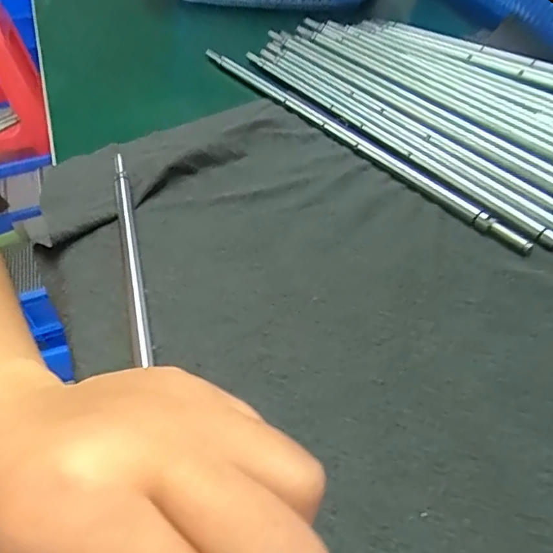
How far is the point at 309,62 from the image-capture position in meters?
0.342

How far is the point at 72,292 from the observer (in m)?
0.205

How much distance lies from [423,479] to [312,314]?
2.88 inches

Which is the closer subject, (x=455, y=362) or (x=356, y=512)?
(x=356, y=512)

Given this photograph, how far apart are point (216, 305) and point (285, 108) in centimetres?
16.5

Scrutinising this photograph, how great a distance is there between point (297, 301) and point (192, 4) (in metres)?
0.391

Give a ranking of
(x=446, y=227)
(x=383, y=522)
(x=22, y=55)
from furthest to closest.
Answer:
(x=22, y=55)
(x=446, y=227)
(x=383, y=522)

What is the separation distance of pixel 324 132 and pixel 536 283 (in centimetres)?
15.0

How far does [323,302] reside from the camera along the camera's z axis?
0.644 feet

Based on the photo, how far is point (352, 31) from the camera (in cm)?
36.4

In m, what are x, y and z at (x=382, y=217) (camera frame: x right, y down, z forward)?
(0.051, -0.028, 0.230)

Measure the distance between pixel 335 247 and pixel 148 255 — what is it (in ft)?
0.275

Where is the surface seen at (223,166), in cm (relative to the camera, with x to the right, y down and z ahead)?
(-3.0, -6.1, 26.5)

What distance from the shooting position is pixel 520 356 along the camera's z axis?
0.173 meters

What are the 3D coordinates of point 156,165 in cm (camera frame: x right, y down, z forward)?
(-6.6, -6.1, 26.4)

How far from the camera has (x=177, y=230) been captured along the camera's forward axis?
0.228 meters

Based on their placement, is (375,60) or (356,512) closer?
(356,512)

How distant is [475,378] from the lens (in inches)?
6.59

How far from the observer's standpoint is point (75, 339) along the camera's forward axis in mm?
186

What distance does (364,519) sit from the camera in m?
0.137

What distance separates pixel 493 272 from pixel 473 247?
0.017 metres

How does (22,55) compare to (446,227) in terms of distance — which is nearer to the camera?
(446,227)

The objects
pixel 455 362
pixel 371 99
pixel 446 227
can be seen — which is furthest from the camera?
pixel 371 99
